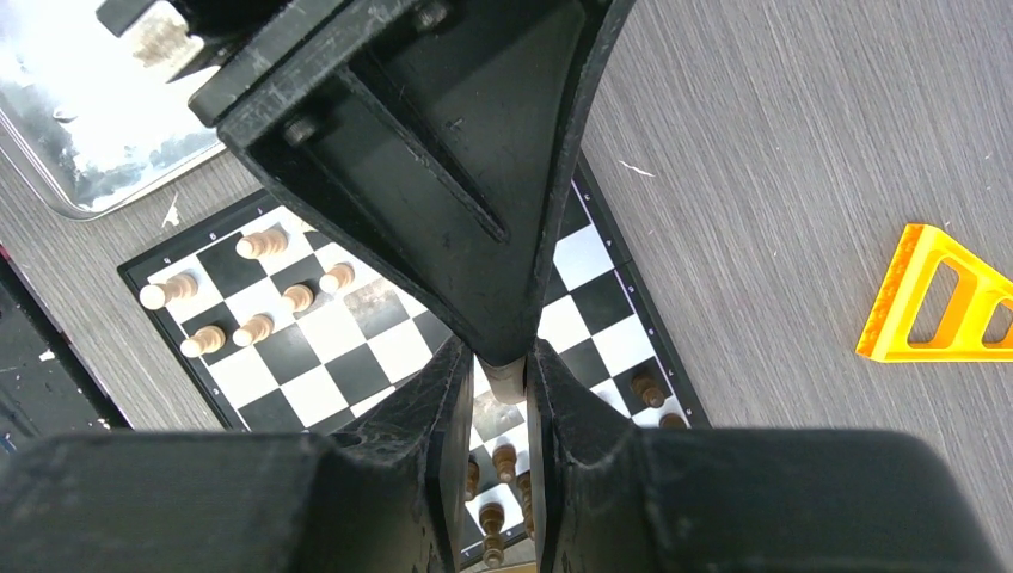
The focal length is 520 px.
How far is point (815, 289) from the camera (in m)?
0.35
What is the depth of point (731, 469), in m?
0.03
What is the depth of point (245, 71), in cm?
7.7
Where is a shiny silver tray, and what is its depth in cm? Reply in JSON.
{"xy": [103, 136], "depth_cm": 30.5}
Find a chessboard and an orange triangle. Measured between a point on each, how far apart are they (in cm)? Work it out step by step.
Chessboard: at (293, 361), depth ≈ 32.2 cm
Orange triangle: at (929, 250), depth ≈ 34.1 cm
Offset in the image plane ≈ 42.2 cm
Depth offset = 34.1 − 32.2 = 1.9 cm
Straight-line distance = √(offset in the image plane² + depth offset²) = √(42.2² + 1.9²) = 42.2 cm
